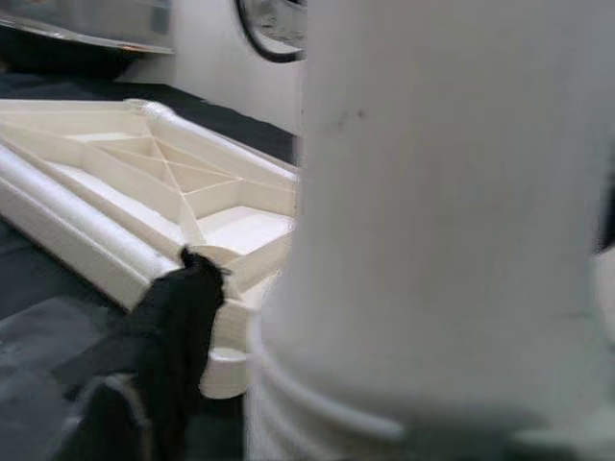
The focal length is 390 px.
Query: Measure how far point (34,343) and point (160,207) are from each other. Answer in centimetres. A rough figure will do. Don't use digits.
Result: Eighteen centimetres
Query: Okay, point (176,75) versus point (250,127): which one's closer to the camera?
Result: Point (250,127)
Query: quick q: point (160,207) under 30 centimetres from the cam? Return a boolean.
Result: False
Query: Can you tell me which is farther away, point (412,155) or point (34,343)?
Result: Point (34,343)
